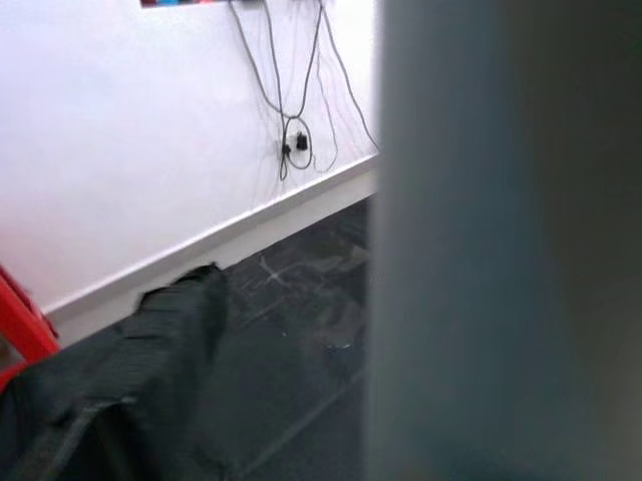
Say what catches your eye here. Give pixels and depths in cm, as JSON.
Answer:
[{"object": "leg", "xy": [501, 241], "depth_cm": 5.8}]

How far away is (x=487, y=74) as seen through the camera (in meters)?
0.085

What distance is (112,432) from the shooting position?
2.23 inches

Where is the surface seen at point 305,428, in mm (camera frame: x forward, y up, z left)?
(232, -108, 11)

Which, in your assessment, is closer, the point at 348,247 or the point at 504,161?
the point at 504,161

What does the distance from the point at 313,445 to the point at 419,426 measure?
7.23 inches

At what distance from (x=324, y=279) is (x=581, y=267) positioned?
280 millimetres

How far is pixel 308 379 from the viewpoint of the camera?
257mm

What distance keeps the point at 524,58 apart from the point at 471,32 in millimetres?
14

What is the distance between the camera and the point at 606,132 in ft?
0.243

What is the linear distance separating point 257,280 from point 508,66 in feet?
0.898

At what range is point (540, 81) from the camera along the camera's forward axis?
8.0 cm

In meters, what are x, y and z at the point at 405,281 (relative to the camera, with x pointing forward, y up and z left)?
(0.067, -0.007, -0.013)

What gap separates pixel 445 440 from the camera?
2.39 inches

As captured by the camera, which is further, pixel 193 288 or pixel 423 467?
pixel 193 288

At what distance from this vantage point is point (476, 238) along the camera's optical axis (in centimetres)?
6.0

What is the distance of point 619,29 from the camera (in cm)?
7.3

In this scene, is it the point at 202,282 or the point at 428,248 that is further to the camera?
the point at 202,282
